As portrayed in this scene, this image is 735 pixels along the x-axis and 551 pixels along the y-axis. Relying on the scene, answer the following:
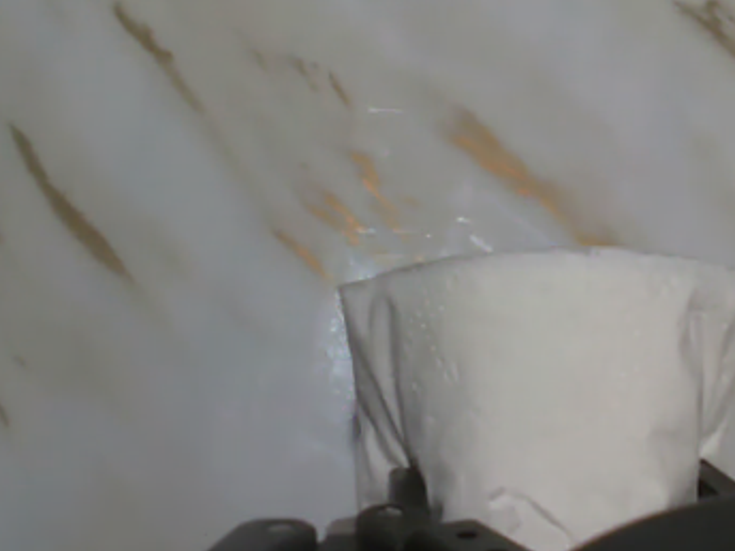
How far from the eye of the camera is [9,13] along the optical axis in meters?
0.364

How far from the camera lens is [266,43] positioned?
0.357 meters

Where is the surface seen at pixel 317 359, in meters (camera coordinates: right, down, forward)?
(-0.017, 0.029, 0.330)

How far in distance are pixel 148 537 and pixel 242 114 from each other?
0.150 meters

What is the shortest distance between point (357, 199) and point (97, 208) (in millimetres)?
93

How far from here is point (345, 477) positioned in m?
0.321

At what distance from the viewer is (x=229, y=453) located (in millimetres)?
325

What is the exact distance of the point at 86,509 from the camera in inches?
12.71

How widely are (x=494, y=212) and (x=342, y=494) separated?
11.0 cm

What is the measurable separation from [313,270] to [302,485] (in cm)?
7.4

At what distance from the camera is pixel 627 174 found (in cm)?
34.1

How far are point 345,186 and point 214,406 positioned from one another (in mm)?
89

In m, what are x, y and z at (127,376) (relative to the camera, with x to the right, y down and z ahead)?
(-0.082, 0.035, 0.332)

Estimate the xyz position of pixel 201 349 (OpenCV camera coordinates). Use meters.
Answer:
(-0.057, 0.025, 0.333)

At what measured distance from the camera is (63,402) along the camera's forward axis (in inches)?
13.03

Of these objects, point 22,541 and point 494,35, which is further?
point 494,35

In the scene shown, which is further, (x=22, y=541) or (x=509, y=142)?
(x=509, y=142)

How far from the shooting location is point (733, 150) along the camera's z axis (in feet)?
1.121

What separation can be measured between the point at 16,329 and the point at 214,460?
8.3 cm

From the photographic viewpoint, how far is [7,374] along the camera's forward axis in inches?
13.14

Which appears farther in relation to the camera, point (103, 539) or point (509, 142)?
point (509, 142)
